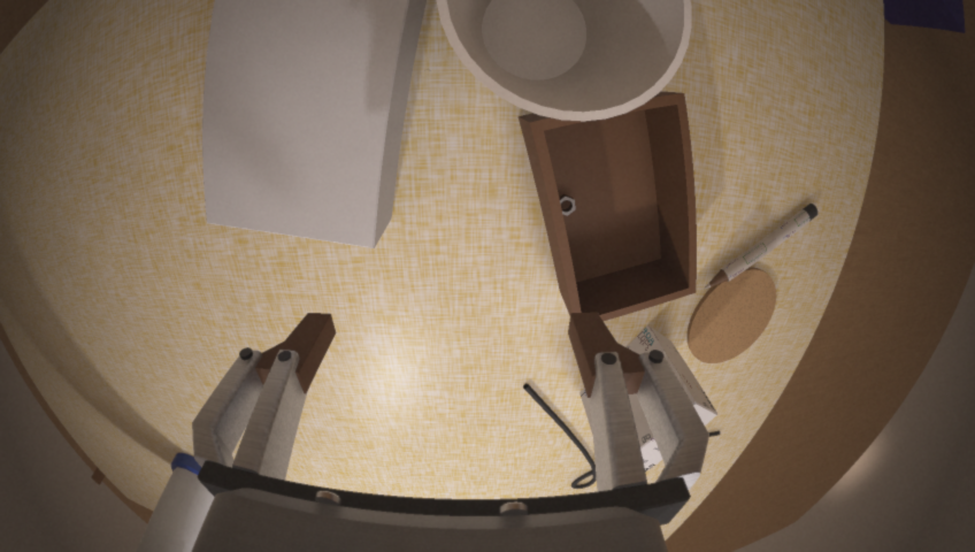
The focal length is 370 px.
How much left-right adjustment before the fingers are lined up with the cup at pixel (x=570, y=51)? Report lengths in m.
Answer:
right 0.056 metres
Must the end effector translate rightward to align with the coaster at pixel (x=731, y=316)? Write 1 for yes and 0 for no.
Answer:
1
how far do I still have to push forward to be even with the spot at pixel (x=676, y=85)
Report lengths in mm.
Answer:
~94 millimetres
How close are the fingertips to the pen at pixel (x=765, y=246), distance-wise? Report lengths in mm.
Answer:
~226 millimetres
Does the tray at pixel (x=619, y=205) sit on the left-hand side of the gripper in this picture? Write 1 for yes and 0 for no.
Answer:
0
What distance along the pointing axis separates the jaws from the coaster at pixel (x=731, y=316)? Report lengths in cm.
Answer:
~9.2 centimetres
